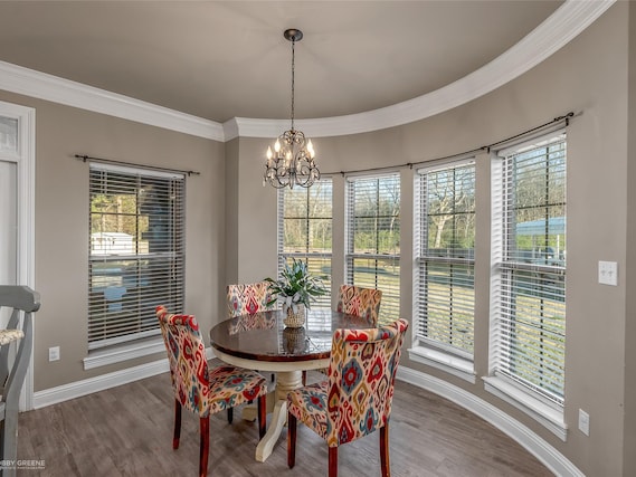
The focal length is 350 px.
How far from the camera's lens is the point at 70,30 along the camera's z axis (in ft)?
7.59

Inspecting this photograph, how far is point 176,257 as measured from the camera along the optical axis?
12.9ft

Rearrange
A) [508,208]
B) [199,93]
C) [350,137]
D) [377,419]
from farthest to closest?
1. [350,137]
2. [199,93]
3. [508,208]
4. [377,419]

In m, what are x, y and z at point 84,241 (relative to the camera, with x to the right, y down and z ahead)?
(-2.17, 0.03, 3.25)

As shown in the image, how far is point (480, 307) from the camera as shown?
288cm

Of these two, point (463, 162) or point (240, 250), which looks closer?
point (463, 162)

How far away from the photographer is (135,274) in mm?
3632

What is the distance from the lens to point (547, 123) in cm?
222

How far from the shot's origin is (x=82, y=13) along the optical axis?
2.13 metres

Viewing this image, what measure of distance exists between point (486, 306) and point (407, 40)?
82.7 inches

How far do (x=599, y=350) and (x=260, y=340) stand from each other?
1.95 m

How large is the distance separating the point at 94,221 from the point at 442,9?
3.37 meters

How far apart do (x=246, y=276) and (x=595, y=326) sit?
319 centimetres

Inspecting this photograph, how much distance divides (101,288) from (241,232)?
1.49 m

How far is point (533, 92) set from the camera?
2.36 meters

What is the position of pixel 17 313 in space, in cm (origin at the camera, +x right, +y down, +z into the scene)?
(-174, 43, 203)

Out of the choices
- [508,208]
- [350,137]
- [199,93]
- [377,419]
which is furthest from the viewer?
[350,137]

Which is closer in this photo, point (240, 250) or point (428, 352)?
point (428, 352)

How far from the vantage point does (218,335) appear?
239 centimetres

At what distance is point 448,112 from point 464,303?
5.65ft

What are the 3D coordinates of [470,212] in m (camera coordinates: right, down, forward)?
(1.34, -0.23, 3.04)

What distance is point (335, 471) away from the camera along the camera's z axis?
1.82m
